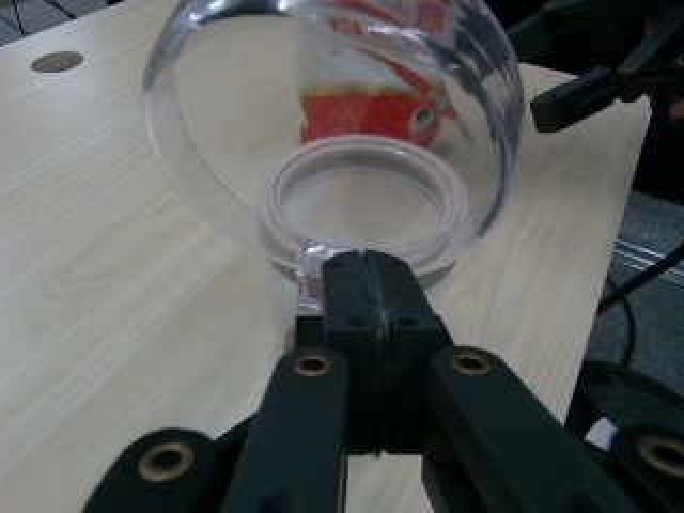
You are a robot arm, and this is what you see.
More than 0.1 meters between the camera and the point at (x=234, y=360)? Yes.
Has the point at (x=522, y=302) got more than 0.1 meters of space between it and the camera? Yes.
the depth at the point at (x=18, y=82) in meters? 0.423
